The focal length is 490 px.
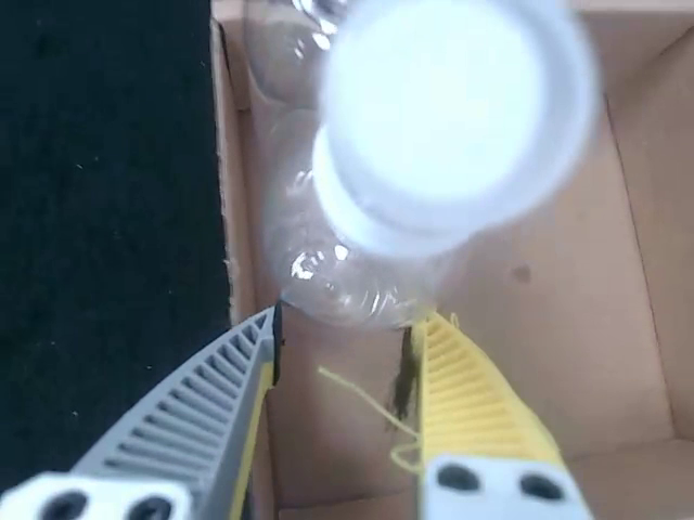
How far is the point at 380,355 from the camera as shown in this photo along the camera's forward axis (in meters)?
0.183

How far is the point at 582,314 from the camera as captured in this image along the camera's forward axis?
192mm

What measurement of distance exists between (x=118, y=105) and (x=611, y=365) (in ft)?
0.697

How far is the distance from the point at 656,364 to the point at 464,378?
11.6cm

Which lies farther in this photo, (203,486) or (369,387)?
(369,387)

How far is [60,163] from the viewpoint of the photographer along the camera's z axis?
0.600 ft

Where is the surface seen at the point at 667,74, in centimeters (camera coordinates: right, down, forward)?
(11.9, -6.4, 17.6)

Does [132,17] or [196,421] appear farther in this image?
[132,17]

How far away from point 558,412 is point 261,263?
0.403 feet

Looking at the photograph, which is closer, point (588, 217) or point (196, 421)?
point (196, 421)

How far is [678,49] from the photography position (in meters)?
0.169

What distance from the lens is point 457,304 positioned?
7.42 inches

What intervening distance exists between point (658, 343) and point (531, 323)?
0.051 meters

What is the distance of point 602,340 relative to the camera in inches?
7.49

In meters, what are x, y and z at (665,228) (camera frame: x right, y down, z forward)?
(0.126, -0.010, 0.189)

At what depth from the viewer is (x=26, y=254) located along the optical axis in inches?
6.90

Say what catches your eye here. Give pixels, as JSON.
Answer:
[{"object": "capped spray bottle", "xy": [358, 276]}]

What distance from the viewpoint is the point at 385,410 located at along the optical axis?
17.9 centimetres
